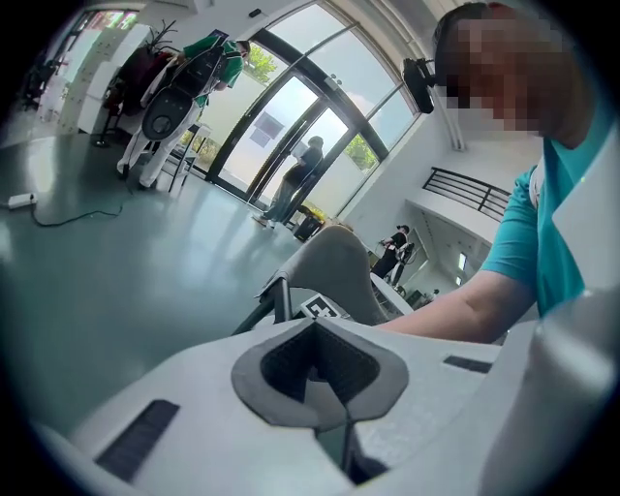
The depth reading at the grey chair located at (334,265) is 55 cm.
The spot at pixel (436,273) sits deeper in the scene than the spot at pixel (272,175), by 248 cm.
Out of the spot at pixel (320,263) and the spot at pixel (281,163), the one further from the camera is the spot at pixel (281,163).
